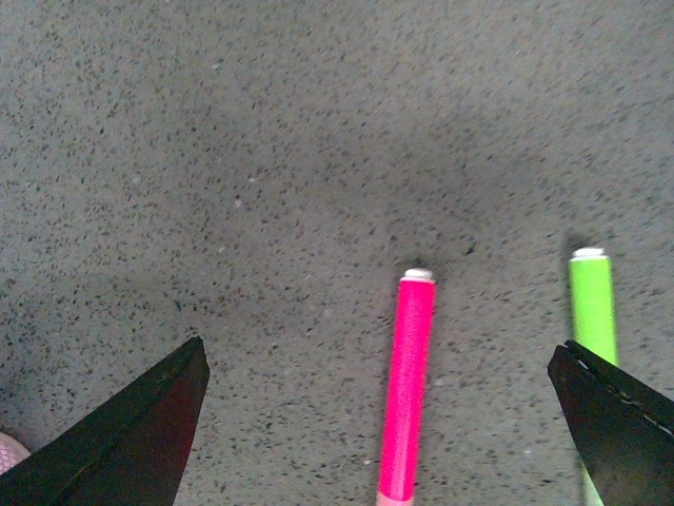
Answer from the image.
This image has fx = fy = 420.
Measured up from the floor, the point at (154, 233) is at 0.0 cm.
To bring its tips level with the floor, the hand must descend 8.7 cm.
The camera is 18.9 cm above the floor.
